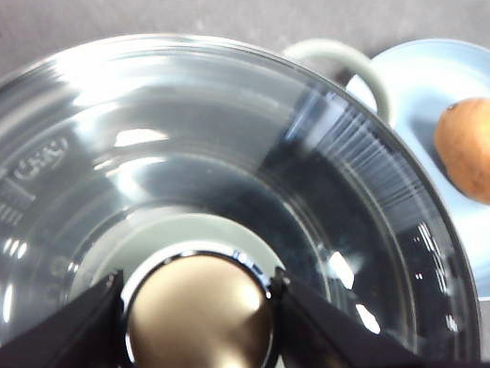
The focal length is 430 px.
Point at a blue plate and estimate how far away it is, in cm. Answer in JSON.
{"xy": [429, 74], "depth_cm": 34.8}
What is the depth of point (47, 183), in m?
0.177
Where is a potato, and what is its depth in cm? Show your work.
Pixel: (463, 134)
Edges: (462, 100), (462, 191)
Size in pixels = 191 - 100 = 91 px
Real size ≈ 6.7 cm
Depth = focal length * real size / size in pixels = 430 * 6.7 / 91 = 31.7 cm
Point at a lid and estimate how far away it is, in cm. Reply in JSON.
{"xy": [127, 148], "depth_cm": 18.2}
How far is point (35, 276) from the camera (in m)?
0.179
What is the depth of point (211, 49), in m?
0.175
